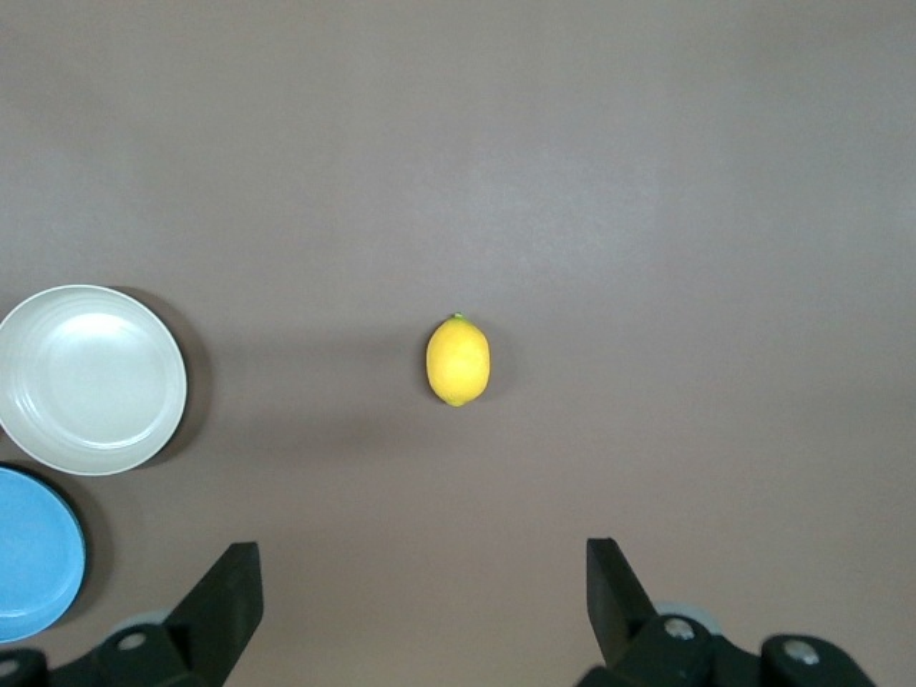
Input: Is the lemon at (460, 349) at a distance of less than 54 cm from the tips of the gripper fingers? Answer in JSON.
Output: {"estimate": true}
